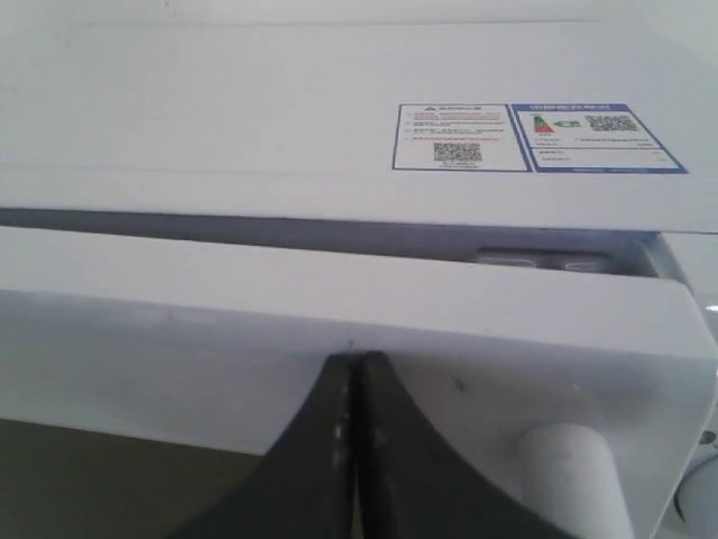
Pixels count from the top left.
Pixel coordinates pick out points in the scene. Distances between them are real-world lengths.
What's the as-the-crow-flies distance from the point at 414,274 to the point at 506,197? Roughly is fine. 5 cm
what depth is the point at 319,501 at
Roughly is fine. 7 cm
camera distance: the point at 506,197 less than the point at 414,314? no
